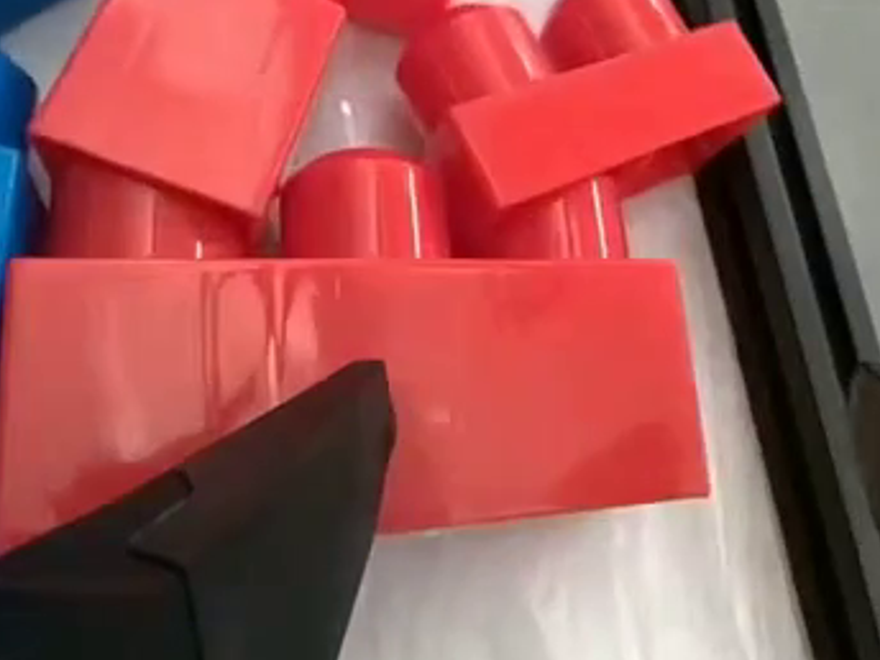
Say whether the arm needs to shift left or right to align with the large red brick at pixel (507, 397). My answer: left.
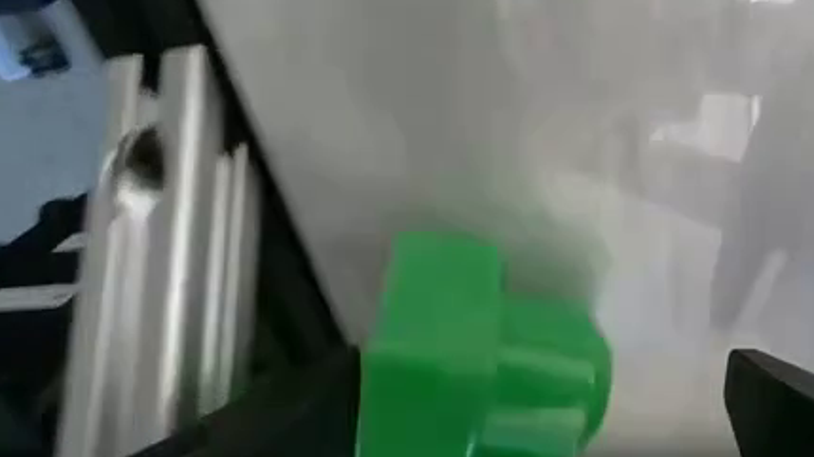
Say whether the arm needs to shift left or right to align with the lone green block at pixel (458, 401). My answer: left.
